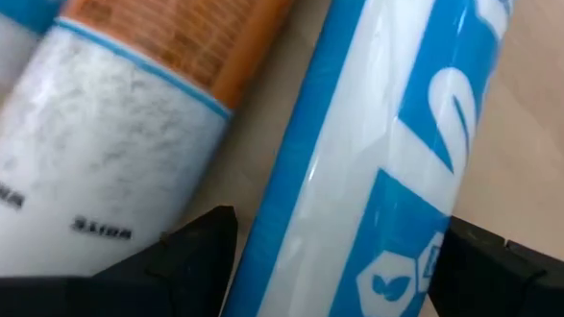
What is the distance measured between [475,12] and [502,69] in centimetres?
4.5

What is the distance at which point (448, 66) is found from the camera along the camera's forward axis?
62 mm

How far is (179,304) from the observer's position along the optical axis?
0.209 feet

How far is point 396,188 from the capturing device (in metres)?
0.061

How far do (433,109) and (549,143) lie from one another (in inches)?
2.35

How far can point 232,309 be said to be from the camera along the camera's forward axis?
6.6 centimetres

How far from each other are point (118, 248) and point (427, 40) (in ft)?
0.257

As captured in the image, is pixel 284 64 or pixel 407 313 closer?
pixel 407 313

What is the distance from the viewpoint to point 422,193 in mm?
63

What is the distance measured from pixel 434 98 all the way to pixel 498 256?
0.119 ft

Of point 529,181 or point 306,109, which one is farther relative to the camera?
point 529,181

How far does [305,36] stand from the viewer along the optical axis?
3.91 inches

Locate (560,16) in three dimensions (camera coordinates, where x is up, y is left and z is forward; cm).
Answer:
(4.5, -8.8, 9.5)

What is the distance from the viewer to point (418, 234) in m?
0.063

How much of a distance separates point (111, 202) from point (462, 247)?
0.080 m

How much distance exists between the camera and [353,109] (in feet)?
0.199

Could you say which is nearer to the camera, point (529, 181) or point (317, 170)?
point (317, 170)

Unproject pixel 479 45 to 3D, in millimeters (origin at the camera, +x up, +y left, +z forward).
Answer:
(24, -41, 63)

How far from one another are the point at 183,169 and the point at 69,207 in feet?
0.075

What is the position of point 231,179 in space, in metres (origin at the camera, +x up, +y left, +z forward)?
(-0.006, 0.016, 0.097)

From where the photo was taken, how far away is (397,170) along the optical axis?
61 mm
